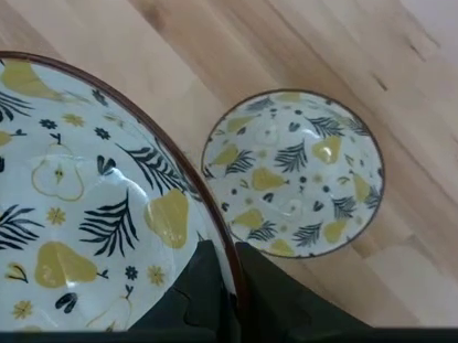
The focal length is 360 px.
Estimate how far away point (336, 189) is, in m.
0.267
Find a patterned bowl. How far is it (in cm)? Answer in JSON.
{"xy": [294, 167], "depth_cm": 28.3}
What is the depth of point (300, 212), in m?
0.283
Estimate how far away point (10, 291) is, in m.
0.140
